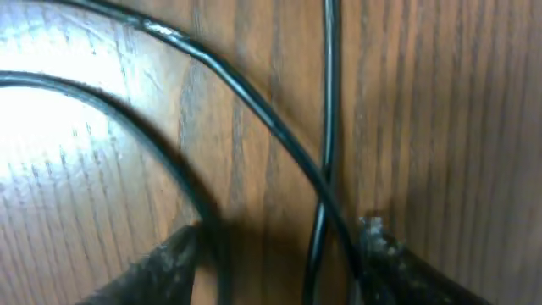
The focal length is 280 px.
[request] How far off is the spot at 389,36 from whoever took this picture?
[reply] 9 centimetres
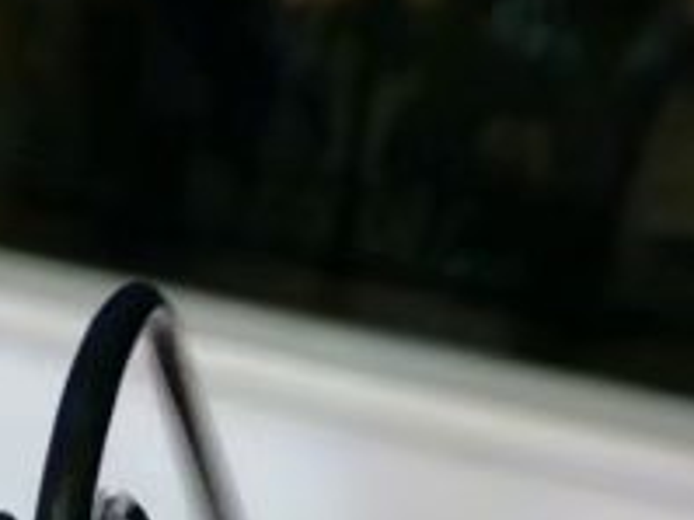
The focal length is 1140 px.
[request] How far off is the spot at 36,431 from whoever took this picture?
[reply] 63 centimetres
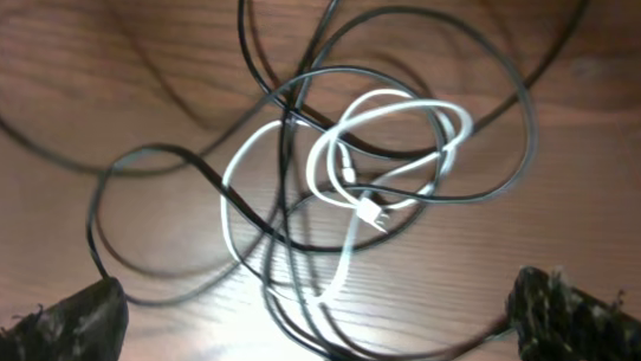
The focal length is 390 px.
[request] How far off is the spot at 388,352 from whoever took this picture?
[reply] 30 centimetres
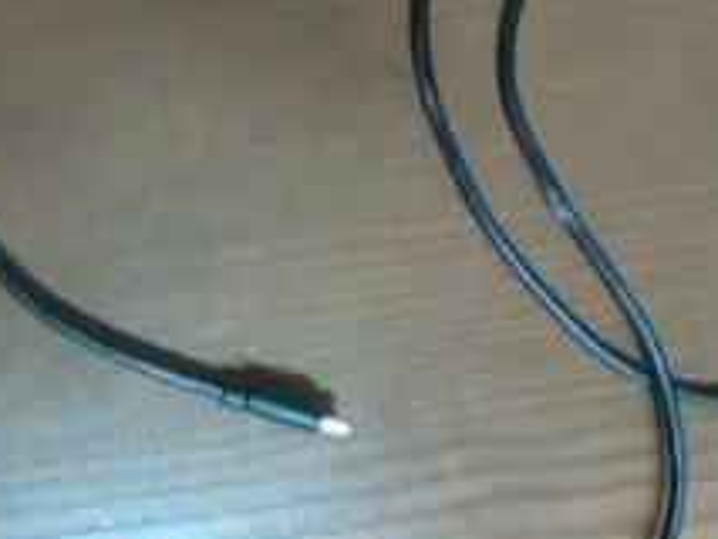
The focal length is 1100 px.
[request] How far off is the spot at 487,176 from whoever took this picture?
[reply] 31 centimetres
